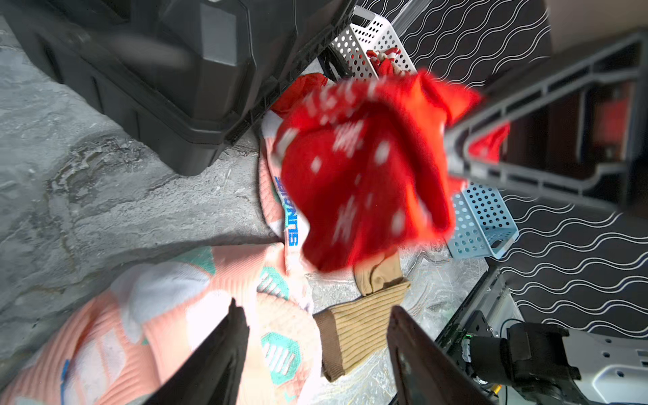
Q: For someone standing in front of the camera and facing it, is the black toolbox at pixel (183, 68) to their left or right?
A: right
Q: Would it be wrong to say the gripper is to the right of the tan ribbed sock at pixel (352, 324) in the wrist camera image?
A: yes
